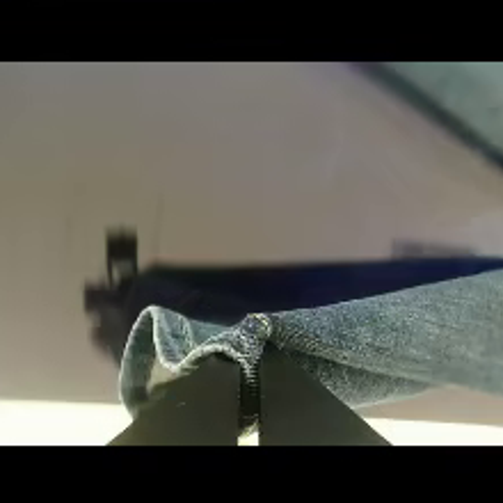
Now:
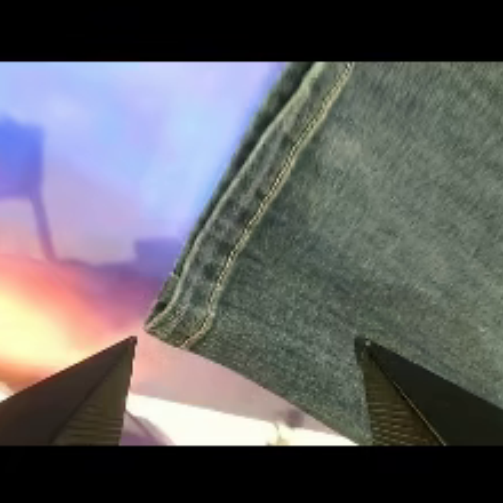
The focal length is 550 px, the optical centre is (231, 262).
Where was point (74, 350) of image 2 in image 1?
out of view
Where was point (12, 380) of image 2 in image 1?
out of view
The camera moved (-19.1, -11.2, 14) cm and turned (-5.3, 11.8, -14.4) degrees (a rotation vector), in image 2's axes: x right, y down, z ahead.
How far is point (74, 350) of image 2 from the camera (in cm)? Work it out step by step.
In image 1: out of view, so can't triangulate
Depth ≈ 20.3 cm
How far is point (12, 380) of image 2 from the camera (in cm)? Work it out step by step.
In image 1: out of view, so can't triangulate
Depth ≈ 19.7 cm
